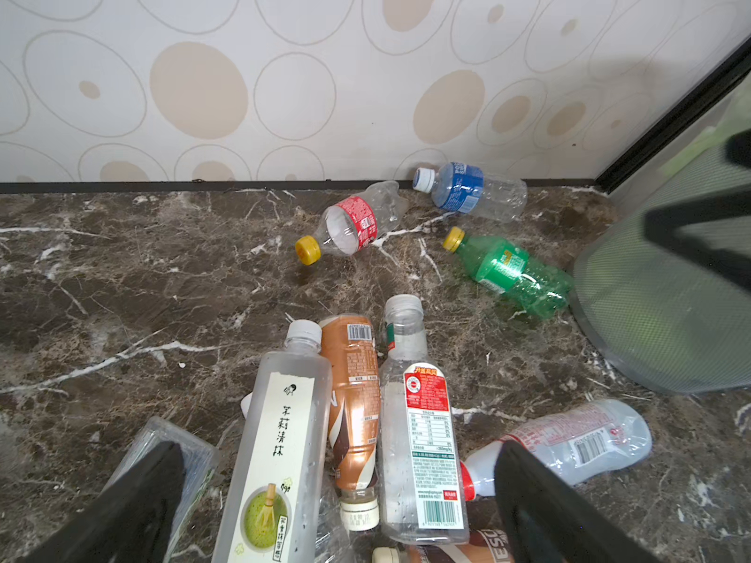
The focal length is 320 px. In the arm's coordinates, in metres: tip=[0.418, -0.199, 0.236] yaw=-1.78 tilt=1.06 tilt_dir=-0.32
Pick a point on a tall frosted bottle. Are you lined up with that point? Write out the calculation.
Tall frosted bottle: pixel (280, 439)
Spot straight below the gripper: (293, 484)
Offset right in the image: about -0.010 m
Offset up in the image: about 0.023 m
Image right, in the arm's axes = (cos(yaw), sin(yaw)) = (cos(-1.78), sin(-1.78)) = (-0.208, -0.978)
Image up, in the arm's axes = (-sin(yaw), cos(yaw)) = (0.978, -0.208)
Move = offset right * image right + offset up * image up = -0.010 * (-0.208, -0.978) + 0.023 * (0.978, -0.208) = (0.025, 0.005) m
Target = tip + move = (0.418, -0.199) + (0.025, 0.005) = (0.443, -0.194) m
Distance to move = sqrt(0.025^2 + 0.005^2) = 0.025 m
Lined up (within 0.02 m)? 0.025 >= 0.02, so no
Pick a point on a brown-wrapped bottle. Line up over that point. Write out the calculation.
Brown-wrapped bottle: pixel (350, 390)
Spot straight below the gripper: (293, 484)
Offset right in the image: about 0.050 m
Offset up in the image: about 0.068 m
Image right, in the arm's axes = (cos(yaw), sin(yaw)) = (cos(-1.78), sin(-1.78)) = (-0.208, -0.978)
Image up, in the arm's axes = (-sin(yaw), cos(yaw)) = (0.978, -0.208)
Move = offset right * image right + offset up * image up = 0.050 * (-0.208, -0.978) + 0.068 * (0.978, -0.208) = (0.056, -0.063) m
Target = tip + move = (0.418, -0.199) + (0.056, -0.063) = (0.474, -0.262) m
Distance to move = sqrt(0.056^2 + (-0.063)^2) = 0.084 m
Lined up before moving (within 0.02 m)? 0.084 >= 0.02, so no
